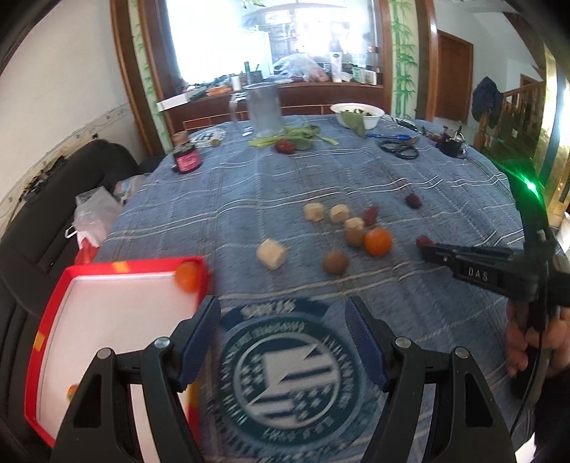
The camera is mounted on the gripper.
Let me know the depth of the round printed emblem at 285,374. Report lengths in inches. Reply in plain English.
In this image, the depth of the round printed emblem at 285,374 is roughly 6.1 inches.
Roughly how far is the red tray at 118,266 from the small orange fruit at 188,280 in the actual scene? Report lengths in inches. Reply in plain English.
The actual distance between the red tray at 118,266 and the small orange fruit at 188,280 is close to 4.6 inches.
As seen in the photo, which lies farther from the camera: point 410,184 or the red tray at 118,266? Reply in plain English.
Depth comparison of point 410,184 and the red tray at 118,266: the farther is point 410,184.
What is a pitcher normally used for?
It is normally used for holding and pouring drinks.
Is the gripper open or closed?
The gripper is open.
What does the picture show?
Two black gripper fingers reach over a table with a patterned blue-grey cloth, small round fruit-like items and a red-rimmed tray, while a person's hand holds a black device at the right.
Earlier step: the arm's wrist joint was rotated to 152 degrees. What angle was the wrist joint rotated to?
It was rotated to 152 degrees.
